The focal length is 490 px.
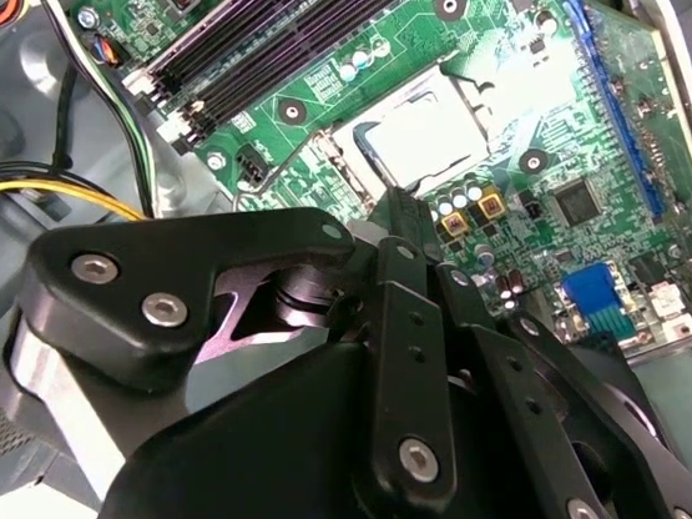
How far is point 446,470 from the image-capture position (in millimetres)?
65

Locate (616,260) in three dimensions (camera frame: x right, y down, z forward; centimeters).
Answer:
(13.3, 0.0, 23.7)

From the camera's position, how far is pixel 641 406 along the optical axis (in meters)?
0.174

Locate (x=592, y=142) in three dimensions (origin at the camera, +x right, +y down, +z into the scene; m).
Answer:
(0.105, -0.049, 0.204)

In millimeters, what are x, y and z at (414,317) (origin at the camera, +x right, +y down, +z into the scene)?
(13, 11, 94)

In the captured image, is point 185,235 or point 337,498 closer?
point 337,498

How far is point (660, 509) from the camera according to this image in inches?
3.08

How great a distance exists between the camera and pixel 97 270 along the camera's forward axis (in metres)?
0.075

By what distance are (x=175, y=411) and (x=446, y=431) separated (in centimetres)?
4.0

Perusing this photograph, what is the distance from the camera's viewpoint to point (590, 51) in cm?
17.4

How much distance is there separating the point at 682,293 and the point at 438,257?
157mm

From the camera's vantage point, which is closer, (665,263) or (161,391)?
(161,391)

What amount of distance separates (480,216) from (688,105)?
110 millimetres

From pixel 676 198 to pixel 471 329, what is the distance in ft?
0.390

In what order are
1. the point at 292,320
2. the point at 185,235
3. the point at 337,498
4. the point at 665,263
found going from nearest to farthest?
1. the point at 337,498
2. the point at 185,235
3. the point at 292,320
4. the point at 665,263

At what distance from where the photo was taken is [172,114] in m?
0.199

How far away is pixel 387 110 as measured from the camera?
199 millimetres

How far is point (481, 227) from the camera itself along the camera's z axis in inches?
9.21

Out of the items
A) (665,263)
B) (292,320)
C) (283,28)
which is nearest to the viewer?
(292,320)

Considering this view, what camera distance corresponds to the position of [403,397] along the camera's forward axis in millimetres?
73

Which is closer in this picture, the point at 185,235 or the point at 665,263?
the point at 185,235

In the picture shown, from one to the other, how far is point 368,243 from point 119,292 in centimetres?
6.5

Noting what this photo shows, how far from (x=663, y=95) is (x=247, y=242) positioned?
0.380 ft
